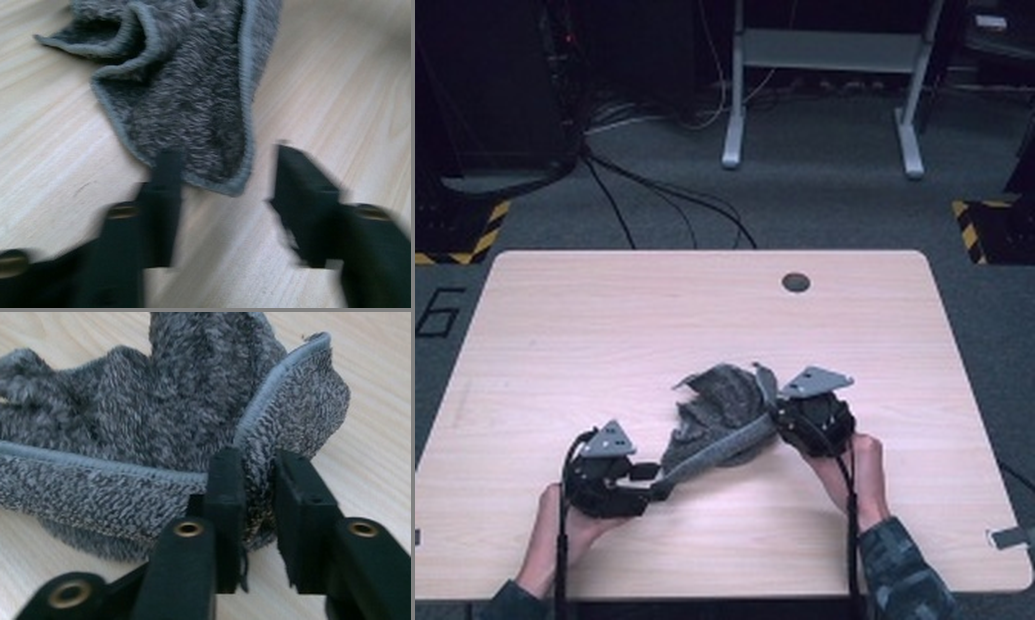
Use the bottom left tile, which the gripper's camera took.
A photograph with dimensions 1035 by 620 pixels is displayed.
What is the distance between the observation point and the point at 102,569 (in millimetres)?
152

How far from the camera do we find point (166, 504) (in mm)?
105

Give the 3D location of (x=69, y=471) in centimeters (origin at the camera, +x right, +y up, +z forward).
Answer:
(-4.3, -0.2, 11.0)

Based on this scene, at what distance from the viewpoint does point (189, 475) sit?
10.3 centimetres

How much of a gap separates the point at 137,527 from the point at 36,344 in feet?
0.594

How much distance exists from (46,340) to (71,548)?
0.495 ft

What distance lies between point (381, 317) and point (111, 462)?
0.262m

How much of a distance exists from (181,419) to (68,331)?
13.2cm

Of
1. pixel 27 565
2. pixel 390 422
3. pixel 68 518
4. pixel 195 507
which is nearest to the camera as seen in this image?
pixel 195 507

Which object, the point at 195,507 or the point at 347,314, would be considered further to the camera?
the point at 347,314

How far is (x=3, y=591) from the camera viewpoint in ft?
0.499

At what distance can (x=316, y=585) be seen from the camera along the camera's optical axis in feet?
0.256

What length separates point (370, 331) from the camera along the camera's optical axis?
25.2cm

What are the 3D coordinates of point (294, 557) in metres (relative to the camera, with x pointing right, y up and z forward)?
(0.021, -0.022, 0.078)

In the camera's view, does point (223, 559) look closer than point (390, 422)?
Yes

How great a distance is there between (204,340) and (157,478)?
0.092 meters

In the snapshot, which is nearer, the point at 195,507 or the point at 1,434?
the point at 195,507

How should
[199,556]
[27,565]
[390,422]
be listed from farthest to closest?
[390,422]
[27,565]
[199,556]

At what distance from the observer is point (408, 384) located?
0.735 feet

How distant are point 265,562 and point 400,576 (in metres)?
0.110

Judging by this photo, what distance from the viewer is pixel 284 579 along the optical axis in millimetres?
157

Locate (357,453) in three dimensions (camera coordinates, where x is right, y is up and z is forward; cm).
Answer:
(9.2, 0.7, 19.4)

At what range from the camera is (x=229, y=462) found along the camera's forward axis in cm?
9.2
